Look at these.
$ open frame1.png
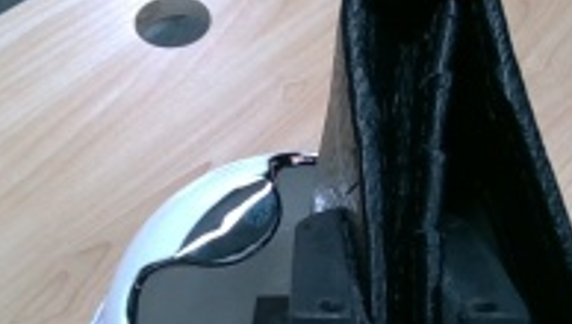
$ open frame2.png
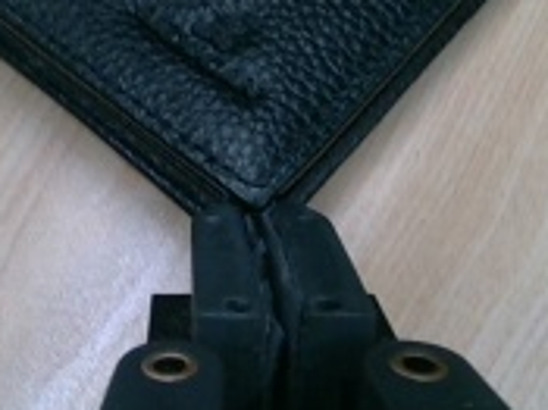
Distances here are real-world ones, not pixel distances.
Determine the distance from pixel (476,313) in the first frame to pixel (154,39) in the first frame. Around 15.0 inches.
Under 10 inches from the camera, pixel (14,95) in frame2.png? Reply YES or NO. YES.
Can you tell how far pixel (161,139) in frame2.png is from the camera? Around 4.4 inches.
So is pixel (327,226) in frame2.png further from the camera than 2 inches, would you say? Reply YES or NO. YES.
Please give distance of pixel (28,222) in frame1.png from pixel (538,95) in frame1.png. Around 12.1 inches.
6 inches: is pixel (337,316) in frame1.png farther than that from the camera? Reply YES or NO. NO.
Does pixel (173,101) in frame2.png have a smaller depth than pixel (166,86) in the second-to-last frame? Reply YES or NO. YES.
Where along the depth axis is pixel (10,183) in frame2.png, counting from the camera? Around 4.8 inches.
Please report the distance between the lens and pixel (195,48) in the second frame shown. Around 4.7 inches.
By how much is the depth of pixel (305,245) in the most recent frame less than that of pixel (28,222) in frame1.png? 10.0 inches.
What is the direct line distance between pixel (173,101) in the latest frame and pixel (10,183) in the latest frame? Around 1.4 inches.
